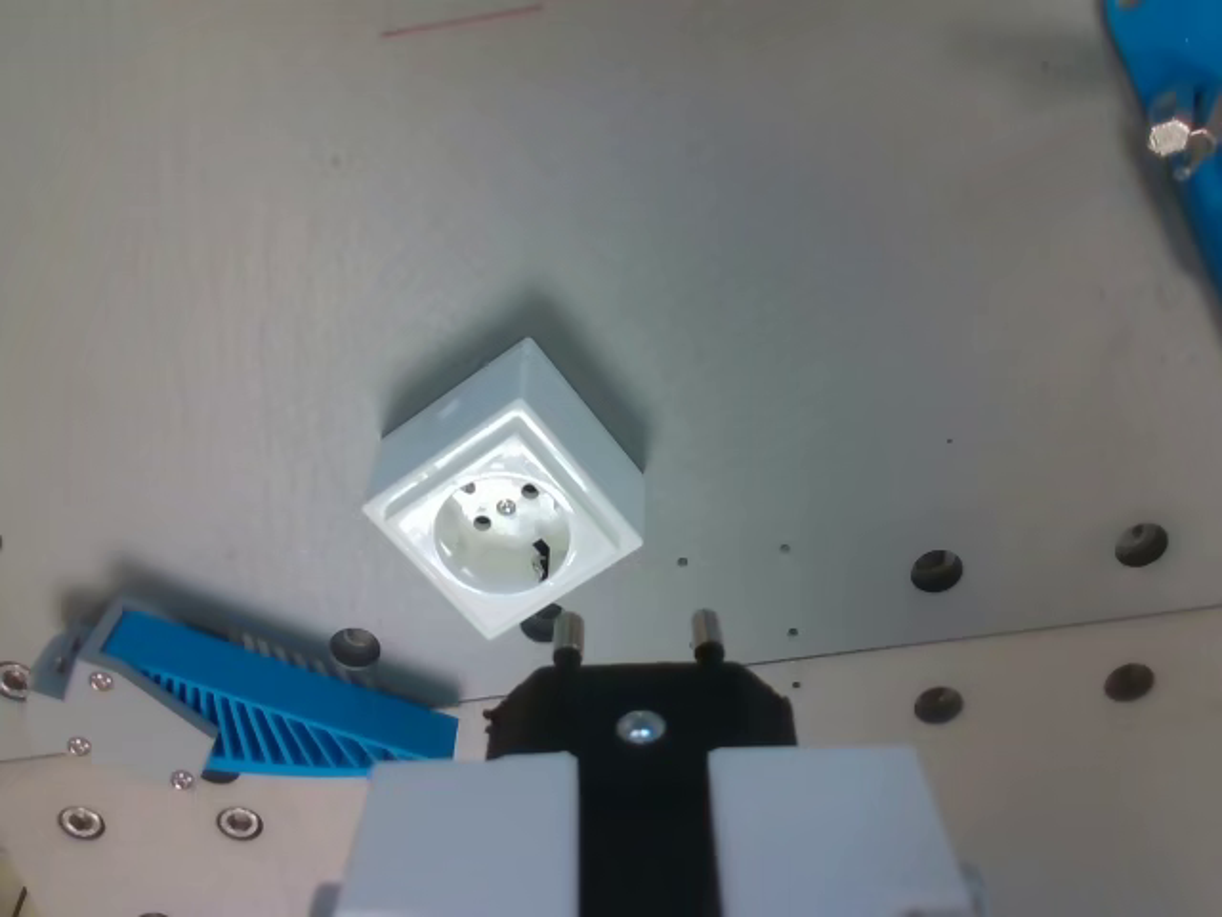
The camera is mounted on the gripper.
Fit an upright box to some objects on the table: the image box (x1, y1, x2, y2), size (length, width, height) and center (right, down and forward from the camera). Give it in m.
1. white power socket: [365, 338, 643, 638], [0.062, 0.062, 0.052], [-0.031, 0.006, 0.361] m

